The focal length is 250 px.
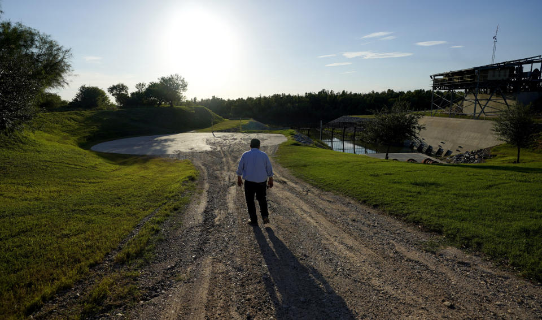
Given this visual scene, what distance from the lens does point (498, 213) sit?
7.48 m

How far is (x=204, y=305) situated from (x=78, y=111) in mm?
65928

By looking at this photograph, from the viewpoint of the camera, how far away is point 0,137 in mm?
19016

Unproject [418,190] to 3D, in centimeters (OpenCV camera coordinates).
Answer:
(609, 125, 1033)

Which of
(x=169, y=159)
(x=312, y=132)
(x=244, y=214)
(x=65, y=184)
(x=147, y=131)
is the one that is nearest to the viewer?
(x=244, y=214)

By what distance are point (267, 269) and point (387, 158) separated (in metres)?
28.2

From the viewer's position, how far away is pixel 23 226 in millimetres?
7383

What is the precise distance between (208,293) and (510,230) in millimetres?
7508

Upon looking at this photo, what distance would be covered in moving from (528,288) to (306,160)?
1626 centimetres

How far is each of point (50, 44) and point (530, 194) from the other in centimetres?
5908

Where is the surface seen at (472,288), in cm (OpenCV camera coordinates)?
(370, 235, 458)

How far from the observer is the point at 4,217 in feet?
26.3

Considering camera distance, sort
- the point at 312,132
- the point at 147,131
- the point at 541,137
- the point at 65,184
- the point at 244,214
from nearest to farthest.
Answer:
the point at 244,214 < the point at 65,184 < the point at 541,137 < the point at 147,131 < the point at 312,132

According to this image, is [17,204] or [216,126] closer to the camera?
[17,204]

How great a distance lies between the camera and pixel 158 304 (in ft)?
14.1

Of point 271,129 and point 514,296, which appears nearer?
point 514,296

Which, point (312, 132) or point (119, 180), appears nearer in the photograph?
point (119, 180)

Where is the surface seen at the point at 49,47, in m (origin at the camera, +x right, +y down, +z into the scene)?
(-36.19, -18.44, 40.81)

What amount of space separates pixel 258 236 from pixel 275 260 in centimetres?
138

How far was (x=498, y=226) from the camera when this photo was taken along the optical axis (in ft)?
21.8

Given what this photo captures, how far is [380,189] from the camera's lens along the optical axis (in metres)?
10.9

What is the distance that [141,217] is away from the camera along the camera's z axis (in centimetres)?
855

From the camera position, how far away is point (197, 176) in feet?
52.2
